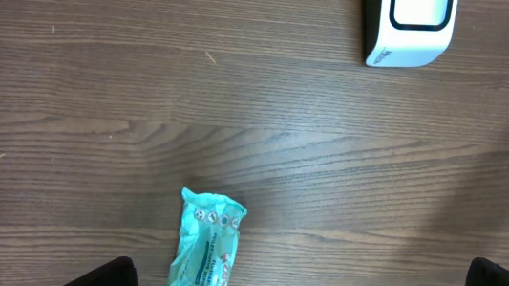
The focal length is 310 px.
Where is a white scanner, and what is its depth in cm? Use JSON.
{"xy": [408, 16], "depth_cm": 33.7}
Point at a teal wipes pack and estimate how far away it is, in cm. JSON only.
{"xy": [213, 212], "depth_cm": 35.1}
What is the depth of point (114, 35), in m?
0.355
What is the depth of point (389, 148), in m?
0.405
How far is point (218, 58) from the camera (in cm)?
37.2
